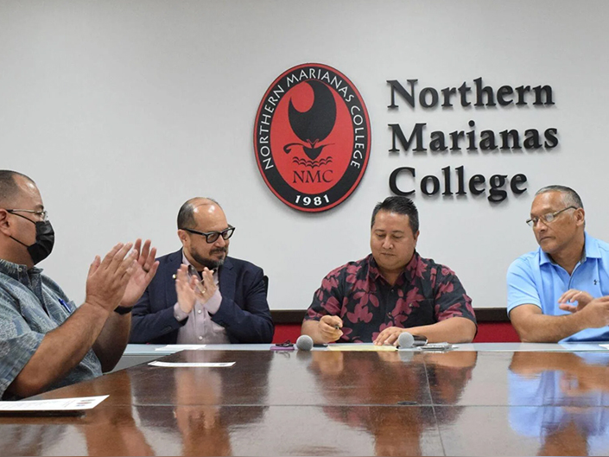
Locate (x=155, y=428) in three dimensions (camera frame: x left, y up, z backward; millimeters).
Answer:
(249, -334, -1212)

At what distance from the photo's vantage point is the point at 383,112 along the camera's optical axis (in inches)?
172

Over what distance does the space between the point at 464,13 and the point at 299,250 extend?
174 cm

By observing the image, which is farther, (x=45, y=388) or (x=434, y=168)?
(x=434, y=168)

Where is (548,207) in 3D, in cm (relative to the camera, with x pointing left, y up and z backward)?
(-117, 10, -351)

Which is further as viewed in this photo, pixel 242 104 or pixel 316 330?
pixel 242 104

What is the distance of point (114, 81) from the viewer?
177 inches

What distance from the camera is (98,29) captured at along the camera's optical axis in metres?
4.48

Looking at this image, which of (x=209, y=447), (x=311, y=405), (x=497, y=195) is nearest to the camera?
(x=209, y=447)

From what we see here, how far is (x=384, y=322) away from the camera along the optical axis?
3.45m

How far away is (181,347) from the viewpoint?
302cm

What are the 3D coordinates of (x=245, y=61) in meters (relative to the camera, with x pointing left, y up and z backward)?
(0.36, 1.02, -4.44)

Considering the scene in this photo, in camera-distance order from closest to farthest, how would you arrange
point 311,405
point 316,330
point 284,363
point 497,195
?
point 311,405, point 284,363, point 316,330, point 497,195

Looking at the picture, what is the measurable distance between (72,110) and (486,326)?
2852 mm

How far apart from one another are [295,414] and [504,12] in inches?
144

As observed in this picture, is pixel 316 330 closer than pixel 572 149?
Yes

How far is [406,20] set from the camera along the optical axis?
4.40 m

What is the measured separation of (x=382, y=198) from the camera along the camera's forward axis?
4370 millimetres

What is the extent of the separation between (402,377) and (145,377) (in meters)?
0.69

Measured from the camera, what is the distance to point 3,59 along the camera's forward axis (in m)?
4.51

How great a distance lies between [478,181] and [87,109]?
2.43 m

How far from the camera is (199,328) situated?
3.59m

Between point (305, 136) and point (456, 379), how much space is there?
2714 millimetres
